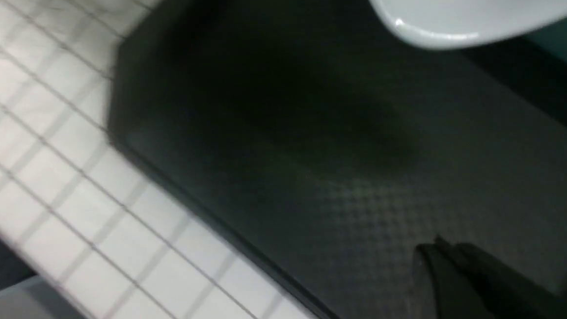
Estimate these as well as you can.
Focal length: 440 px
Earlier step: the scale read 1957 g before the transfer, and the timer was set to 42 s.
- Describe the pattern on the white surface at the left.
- a grid of grey lines
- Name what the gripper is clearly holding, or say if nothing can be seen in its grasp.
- nothing can be seen in its grasp
- Tell me how far into the scene pixel (114,178) sits, measured from the camera. A rough figure will do.
- 0.38 m
- How far into the scene is the tray @ (302,148), counting from the camera? A rough figure will do.
- 0.39 m
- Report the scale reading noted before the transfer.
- The scale read 1957 g before the transfer.
- how far away is pixel (171,178) from the camera in this shot
A rough figure will do.
- 0.38 m
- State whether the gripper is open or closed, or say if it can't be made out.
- can't be made out clearly
